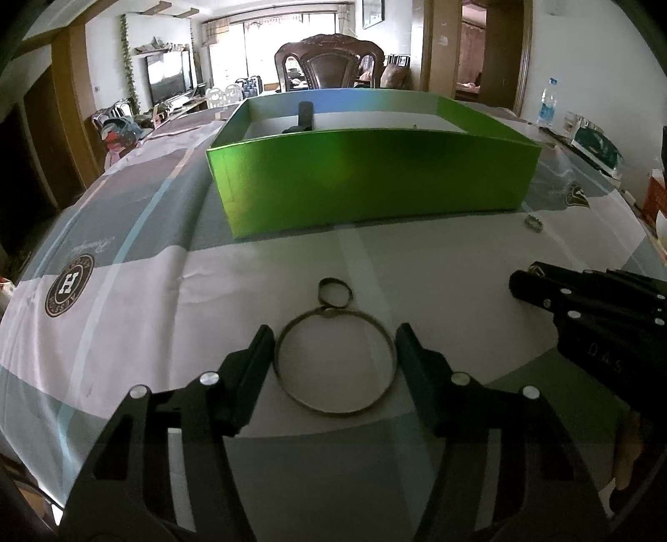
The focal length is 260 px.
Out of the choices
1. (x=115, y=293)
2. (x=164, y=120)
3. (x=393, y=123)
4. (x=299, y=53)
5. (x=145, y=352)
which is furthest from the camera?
(x=164, y=120)

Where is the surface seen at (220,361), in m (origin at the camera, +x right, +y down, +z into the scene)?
(-0.059, 0.050, 0.116)

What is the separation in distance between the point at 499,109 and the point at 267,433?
105.4cm

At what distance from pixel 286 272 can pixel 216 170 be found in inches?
3.09

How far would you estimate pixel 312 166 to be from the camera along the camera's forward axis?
150mm

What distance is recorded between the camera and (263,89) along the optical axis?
4.485 meters

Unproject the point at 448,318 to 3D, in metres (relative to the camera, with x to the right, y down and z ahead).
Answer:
(0.065, 0.031, 0.133)

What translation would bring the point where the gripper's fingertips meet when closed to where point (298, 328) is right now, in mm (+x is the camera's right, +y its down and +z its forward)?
(-19, -1, 1)

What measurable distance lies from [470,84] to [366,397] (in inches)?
239.87

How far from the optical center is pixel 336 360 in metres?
0.119

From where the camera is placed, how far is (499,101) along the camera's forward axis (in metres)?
2.161

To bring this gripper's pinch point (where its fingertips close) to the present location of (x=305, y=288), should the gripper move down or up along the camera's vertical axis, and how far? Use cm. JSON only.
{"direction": "up", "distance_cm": 2.0}

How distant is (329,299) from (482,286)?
0.100m

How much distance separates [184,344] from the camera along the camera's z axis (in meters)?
0.122

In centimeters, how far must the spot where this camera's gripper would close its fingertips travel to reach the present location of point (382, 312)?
2.9

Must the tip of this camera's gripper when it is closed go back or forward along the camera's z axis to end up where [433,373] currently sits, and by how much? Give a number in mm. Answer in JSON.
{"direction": "back", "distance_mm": 55}

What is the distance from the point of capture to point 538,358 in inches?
4.24

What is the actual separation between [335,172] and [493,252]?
131 mm

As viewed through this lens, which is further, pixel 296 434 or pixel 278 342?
pixel 278 342

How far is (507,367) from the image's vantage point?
108 millimetres

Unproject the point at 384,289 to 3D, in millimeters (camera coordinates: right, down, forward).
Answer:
(30, 15, 148)

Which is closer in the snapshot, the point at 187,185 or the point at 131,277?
the point at 131,277

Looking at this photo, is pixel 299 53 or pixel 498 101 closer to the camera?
pixel 299 53

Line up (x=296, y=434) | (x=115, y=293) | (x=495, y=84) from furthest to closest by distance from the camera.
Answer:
(x=495, y=84)
(x=115, y=293)
(x=296, y=434)

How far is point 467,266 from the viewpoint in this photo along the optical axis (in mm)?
160

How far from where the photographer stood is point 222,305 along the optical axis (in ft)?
0.463

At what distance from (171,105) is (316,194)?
4.443m
